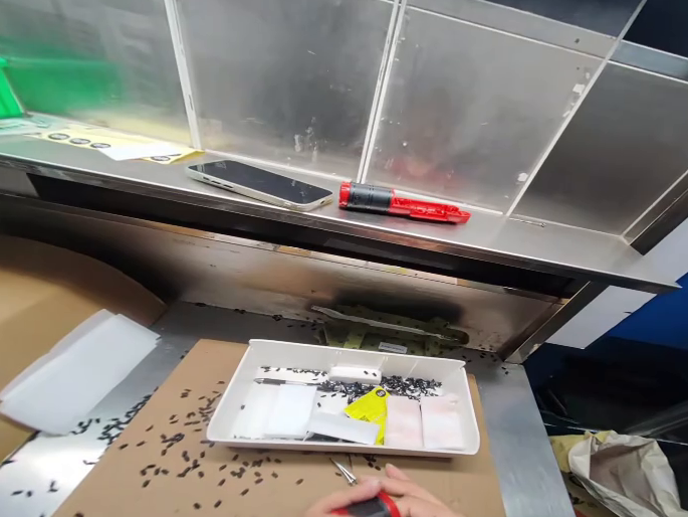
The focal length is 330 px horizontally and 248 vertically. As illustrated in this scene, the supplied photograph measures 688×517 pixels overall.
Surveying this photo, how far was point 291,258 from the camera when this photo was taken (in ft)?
2.002

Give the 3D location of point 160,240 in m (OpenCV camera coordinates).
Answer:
(-0.319, -0.035, 0.658)

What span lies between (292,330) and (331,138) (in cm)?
49.1

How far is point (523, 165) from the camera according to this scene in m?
0.417

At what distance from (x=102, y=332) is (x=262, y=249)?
316 millimetres

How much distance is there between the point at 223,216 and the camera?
597 millimetres

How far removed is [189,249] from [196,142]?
0.253 m

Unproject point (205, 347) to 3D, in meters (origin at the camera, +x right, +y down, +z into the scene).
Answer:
(-0.259, 0.229, 0.652)

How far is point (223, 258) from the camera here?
0.646 metres

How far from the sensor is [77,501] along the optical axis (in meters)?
0.404

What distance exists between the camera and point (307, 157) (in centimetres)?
47.4

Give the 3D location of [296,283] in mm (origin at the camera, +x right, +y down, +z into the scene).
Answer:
(-87, 67, 650)

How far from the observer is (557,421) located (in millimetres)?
1140

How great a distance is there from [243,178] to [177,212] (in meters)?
0.173

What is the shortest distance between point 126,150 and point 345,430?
564 millimetres

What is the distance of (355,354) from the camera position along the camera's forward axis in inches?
21.51

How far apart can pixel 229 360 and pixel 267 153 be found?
468 mm

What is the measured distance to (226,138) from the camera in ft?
1.589
